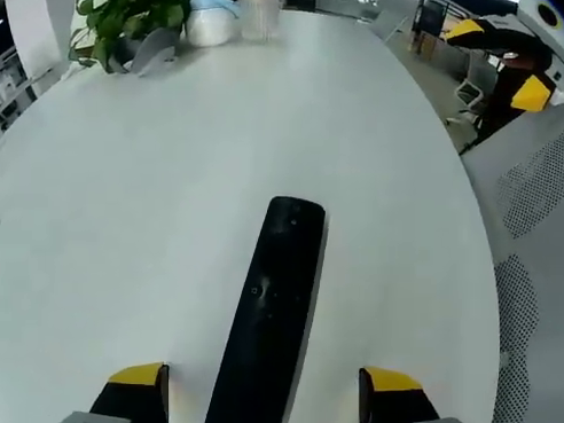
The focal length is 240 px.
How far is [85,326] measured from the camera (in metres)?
0.11

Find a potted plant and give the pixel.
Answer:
[133, 5]

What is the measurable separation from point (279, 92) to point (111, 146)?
21.1cm

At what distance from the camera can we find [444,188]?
0.21 m

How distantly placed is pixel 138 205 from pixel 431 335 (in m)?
0.24

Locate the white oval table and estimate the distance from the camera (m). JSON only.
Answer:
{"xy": [116, 205], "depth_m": 0.172}

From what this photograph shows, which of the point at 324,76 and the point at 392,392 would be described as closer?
the point at 392,392

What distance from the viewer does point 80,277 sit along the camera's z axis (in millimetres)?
133

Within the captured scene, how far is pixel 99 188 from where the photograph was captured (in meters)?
0.18

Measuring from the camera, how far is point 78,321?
0.373ft

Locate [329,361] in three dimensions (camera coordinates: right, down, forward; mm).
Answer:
(29, 84, 117)

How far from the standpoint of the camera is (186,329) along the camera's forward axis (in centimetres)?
12.2

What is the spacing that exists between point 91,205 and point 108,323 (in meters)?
0.12

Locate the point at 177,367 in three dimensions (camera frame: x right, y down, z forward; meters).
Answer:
(-0.060, 0.088, 0.108)

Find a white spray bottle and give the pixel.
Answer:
[211,24]

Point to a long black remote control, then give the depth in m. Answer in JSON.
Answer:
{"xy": [271, 320], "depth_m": 0.119}

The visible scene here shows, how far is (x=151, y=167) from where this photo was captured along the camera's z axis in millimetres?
198

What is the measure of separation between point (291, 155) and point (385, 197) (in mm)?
88

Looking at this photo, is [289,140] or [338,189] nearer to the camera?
[338,189]

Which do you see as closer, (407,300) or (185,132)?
(407,300)

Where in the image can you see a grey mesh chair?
[557,240]

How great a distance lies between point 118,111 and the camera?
0.881 feet
